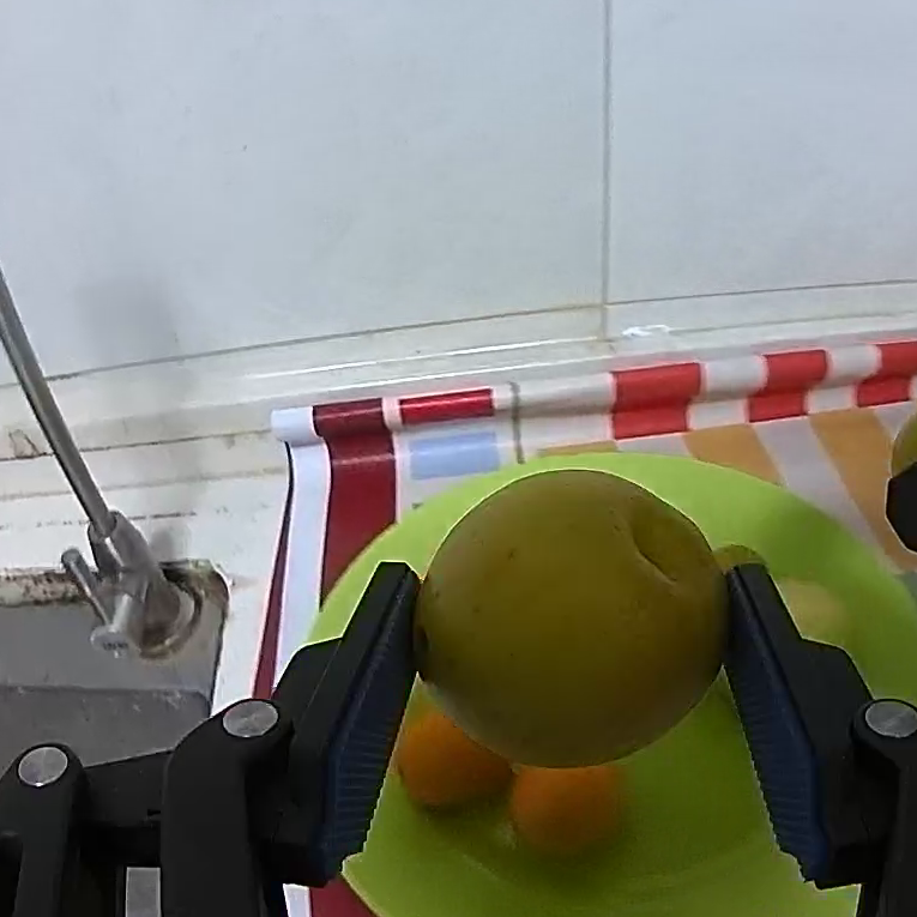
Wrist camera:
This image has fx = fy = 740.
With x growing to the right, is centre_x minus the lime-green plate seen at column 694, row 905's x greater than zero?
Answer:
no
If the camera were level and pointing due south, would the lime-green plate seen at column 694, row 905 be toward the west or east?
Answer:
west
